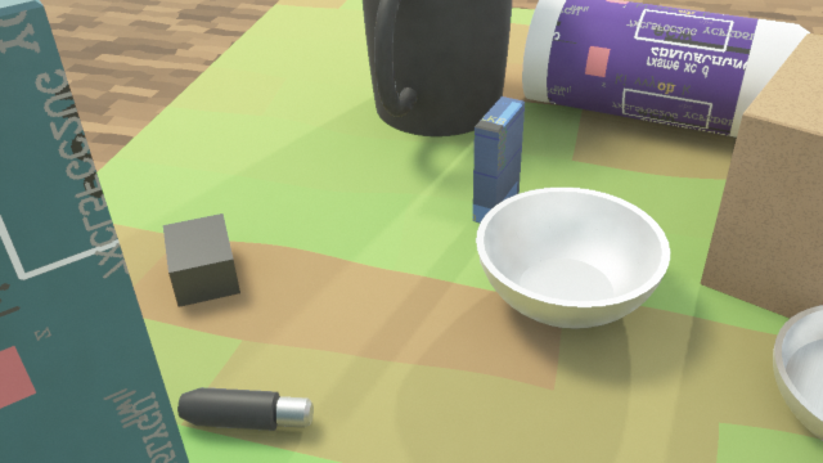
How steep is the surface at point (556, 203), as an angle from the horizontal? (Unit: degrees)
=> 75
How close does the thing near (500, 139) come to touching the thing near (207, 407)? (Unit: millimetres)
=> 142
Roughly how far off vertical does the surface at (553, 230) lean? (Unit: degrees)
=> 37
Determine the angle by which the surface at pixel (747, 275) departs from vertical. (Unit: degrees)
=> 0
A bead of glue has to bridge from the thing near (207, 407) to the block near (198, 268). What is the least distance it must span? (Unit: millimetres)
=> 62
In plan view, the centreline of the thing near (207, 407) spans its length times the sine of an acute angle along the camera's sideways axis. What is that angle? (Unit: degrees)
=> 83
